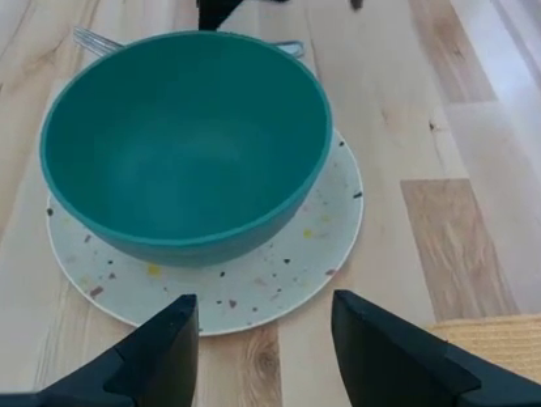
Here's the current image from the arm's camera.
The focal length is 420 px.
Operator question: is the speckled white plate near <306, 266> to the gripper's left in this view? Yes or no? No.
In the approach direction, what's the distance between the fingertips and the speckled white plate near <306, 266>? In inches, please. 5.1
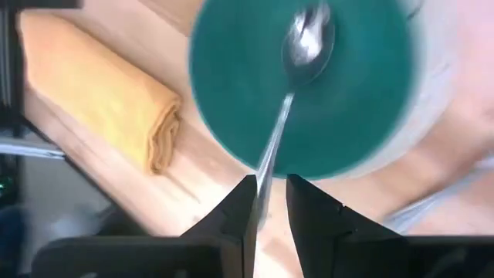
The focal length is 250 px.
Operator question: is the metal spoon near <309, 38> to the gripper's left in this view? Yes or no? No.
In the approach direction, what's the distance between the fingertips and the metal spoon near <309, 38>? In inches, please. 4.3
